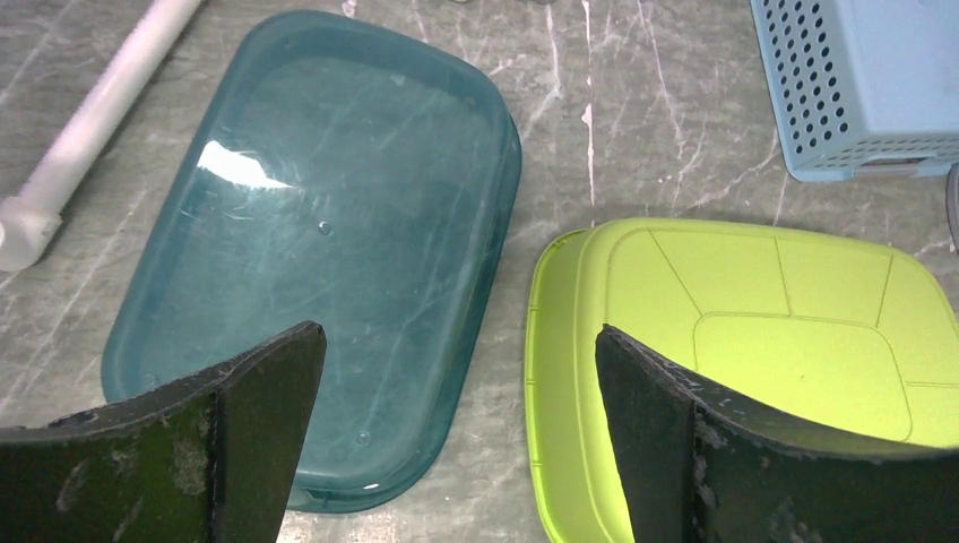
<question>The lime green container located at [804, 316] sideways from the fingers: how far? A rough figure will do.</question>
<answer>right by 26 cm</answer>
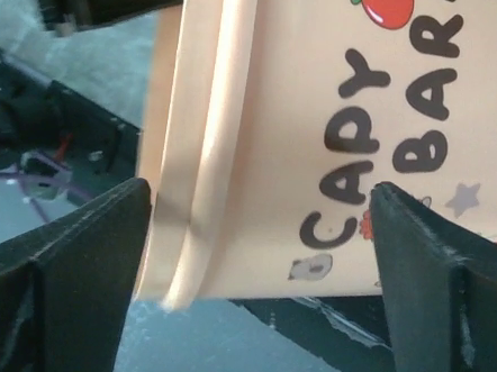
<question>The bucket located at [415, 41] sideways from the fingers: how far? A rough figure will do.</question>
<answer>right by 5 cm</answer>
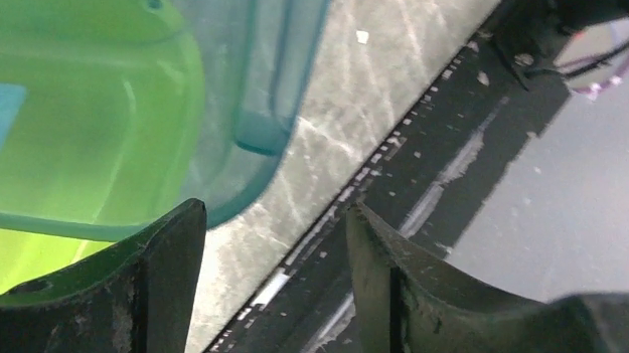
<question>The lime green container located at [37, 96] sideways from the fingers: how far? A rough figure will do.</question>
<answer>left by 15 cm</answer>
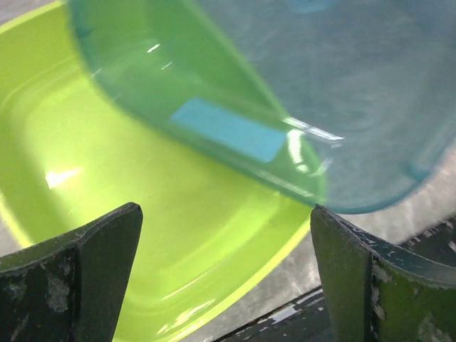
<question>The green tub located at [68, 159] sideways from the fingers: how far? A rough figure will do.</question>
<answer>left by 20 cm</answer>
